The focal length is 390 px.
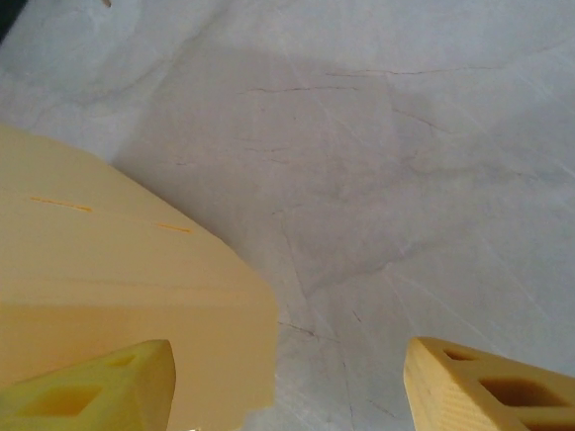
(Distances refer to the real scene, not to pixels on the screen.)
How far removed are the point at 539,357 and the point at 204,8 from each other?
0.245 meters

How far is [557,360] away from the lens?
4.82 inches

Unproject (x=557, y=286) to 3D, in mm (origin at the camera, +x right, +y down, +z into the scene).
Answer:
(86, 23, 124)

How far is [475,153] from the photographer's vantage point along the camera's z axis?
5.60 inches

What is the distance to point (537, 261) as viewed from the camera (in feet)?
0.420

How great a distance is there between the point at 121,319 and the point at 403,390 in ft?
0.352

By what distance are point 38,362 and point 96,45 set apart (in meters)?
0.296

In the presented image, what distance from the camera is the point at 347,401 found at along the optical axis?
0.521 feet

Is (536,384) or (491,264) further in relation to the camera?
(491,264)

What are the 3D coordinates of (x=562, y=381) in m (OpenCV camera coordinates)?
(0.048, 0.029, 0.068)

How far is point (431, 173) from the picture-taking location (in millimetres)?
150

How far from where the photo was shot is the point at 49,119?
0.337 metres

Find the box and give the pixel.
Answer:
(109,272)

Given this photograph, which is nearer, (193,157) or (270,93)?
(270,93)

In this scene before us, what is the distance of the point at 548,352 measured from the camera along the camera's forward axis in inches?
4.88

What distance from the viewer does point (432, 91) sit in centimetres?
15.3

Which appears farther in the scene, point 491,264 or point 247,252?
point 247,252

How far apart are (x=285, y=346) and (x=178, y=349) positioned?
0.255ft
